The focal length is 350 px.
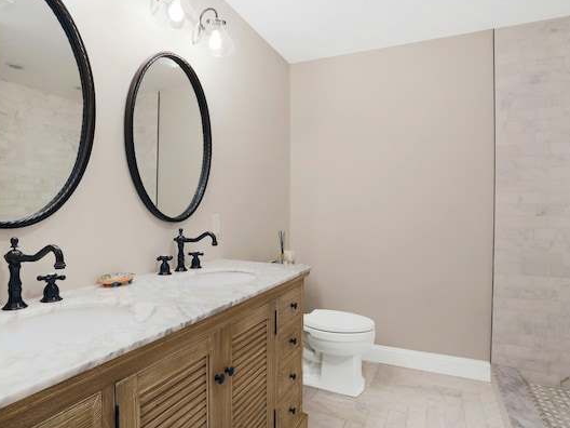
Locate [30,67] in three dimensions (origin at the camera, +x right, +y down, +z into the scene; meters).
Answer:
(-0.87, -0.50, 1.20)

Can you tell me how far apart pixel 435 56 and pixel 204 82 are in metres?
1.79

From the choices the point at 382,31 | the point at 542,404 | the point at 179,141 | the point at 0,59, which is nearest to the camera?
the point at 0,59

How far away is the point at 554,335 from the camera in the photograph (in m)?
2.40

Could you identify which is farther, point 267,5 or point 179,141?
point 267,5

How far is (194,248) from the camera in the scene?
76.1 inches

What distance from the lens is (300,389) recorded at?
1.85 meters

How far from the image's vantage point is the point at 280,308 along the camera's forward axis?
1588 mm

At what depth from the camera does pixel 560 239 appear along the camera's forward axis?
2382 mm

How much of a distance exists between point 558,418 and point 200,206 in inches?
95.5

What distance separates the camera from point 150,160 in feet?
5.43

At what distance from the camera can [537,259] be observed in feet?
7.97

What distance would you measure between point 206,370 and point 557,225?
2509 mm

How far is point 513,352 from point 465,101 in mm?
1848

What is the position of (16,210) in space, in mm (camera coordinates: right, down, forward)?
(-870, -12, 1129)

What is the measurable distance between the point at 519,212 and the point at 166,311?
248 centimetres

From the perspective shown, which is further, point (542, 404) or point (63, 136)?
point (542, 404)

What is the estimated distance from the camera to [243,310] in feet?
4.24

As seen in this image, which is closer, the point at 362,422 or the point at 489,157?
the point at 362,422

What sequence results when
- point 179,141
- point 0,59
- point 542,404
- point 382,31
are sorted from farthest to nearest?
1. point 382,31
2. point 542,404
3. point 179,141
4. point 0,59

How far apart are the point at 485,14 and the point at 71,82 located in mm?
2519

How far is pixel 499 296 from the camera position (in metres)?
2.51

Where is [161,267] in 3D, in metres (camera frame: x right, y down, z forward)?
(-0.57, 0.25, 1.61)
